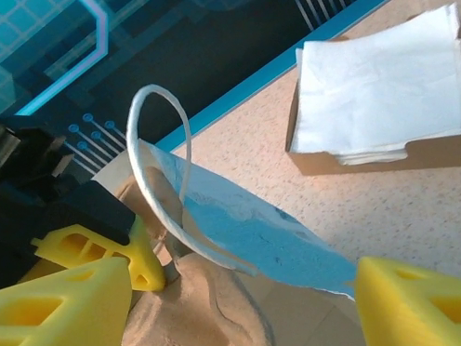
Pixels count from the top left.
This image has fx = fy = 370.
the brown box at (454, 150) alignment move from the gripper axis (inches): right by 8.9; down by 4.1
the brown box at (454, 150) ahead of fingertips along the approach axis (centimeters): 26.7
